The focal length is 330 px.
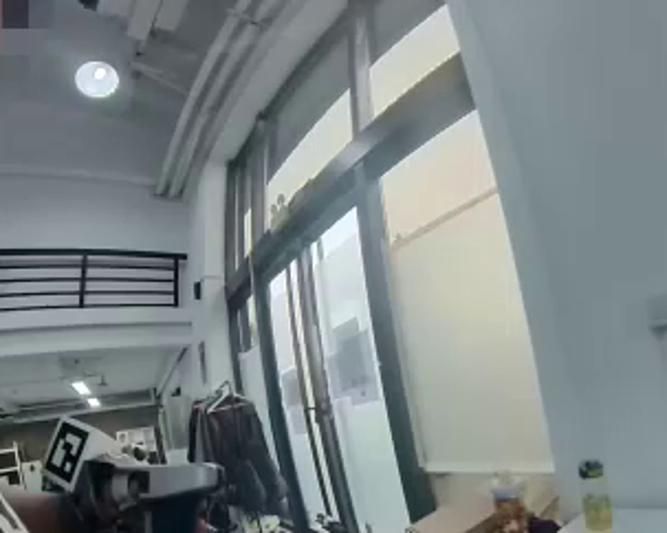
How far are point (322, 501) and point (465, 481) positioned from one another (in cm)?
128.6

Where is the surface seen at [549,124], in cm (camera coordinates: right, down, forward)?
(58.5, -46.8, 86.6)

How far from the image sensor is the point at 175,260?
5087 mm

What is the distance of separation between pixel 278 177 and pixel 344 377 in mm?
2244

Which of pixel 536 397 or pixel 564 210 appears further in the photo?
pixel 536 397

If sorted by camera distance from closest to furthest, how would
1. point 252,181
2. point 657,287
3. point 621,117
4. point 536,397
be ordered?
point 657,287
point 621,117
point 536,397
point 252,181

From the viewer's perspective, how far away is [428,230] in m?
1.638

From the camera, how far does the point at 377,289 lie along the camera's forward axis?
1.805m

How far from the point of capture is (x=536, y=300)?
0.780m

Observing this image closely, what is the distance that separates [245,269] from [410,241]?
2.156m

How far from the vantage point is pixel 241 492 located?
2248 millimetres

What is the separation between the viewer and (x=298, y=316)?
251.9cm

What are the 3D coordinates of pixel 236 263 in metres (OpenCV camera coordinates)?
(-1.063, -0.055, 3.981)

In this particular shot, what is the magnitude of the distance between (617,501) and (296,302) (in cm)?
232.1

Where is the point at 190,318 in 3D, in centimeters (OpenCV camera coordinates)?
(-191.8, 60.1, 467.1)

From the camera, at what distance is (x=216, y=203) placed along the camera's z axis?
457.4cm

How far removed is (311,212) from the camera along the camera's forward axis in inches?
97.89

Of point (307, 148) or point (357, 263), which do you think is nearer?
point (357, 263)

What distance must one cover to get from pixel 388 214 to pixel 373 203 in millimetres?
110

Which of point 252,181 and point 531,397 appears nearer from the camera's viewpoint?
point 531,397

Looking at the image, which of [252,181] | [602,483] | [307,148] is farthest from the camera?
[252,181]

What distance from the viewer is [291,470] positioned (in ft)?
8.196

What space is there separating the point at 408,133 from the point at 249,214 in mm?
2437
